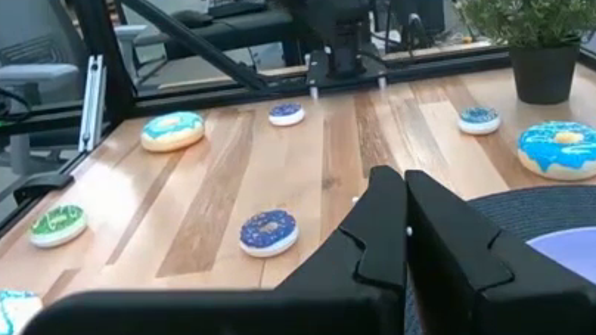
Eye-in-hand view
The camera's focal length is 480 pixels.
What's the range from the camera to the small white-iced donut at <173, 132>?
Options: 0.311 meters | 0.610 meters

0.610 meters

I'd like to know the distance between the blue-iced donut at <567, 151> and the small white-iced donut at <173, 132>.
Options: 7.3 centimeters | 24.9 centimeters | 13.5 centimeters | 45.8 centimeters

45.8 centimeters

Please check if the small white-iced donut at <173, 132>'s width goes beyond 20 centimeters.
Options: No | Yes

No

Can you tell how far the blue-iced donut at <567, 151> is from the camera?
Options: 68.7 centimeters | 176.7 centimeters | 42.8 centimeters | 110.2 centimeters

42.8 centimeters

